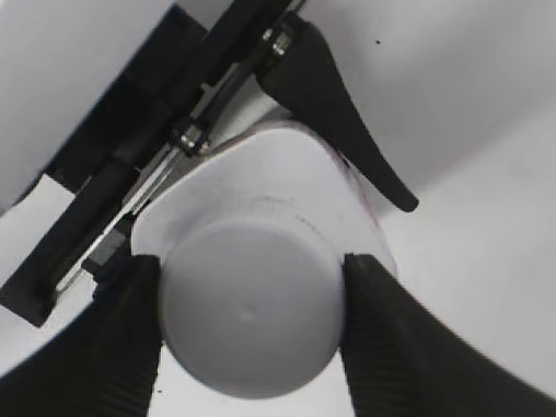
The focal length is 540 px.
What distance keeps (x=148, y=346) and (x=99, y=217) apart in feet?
0.225

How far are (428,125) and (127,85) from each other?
0.131 meters

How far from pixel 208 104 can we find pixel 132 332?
7.6 centimetres

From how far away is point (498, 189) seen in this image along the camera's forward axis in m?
0.219

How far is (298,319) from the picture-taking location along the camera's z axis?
10.6 cm

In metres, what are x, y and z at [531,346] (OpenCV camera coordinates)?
(0.105, 0.057, 0.232)

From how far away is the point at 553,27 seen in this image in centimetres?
20.3

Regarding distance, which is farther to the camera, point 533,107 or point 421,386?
point 533,107

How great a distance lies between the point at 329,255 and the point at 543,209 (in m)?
0.148

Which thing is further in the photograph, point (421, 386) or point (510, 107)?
point (510, 107)

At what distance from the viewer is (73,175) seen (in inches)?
5.80

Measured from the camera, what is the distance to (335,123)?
0.159 meters

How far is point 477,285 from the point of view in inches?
9.00

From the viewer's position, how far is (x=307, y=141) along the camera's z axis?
0.127 metres

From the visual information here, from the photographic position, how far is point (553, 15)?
20.2 cm

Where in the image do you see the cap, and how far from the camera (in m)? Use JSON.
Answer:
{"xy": [247, 319], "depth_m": 0.105}

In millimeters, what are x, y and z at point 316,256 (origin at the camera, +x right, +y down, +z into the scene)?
(7, 9, 104)

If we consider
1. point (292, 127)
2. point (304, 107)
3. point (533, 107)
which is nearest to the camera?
point (292, 127)
